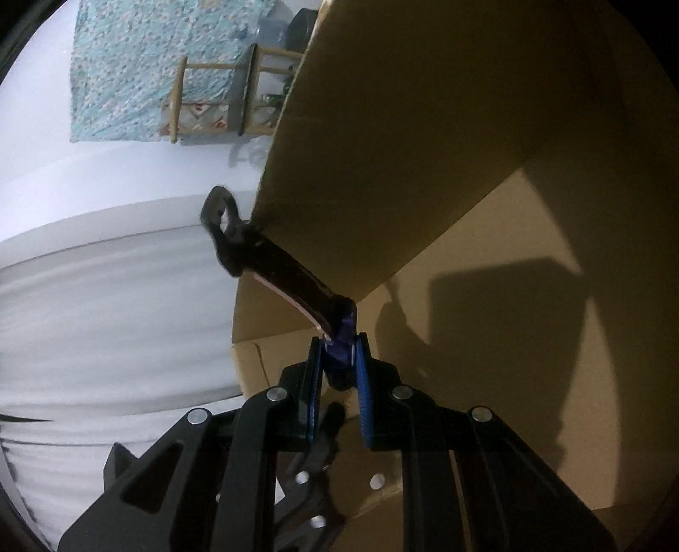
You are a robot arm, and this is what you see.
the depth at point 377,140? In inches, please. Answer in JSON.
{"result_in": 3.0}
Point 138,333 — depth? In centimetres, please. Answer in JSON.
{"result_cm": 101.9}
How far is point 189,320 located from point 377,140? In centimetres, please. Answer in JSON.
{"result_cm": 136.1}
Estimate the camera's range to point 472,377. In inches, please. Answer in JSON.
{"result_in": 5.4}
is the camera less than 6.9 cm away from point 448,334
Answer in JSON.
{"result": false}
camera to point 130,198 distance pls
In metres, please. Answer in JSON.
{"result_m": 1.048}
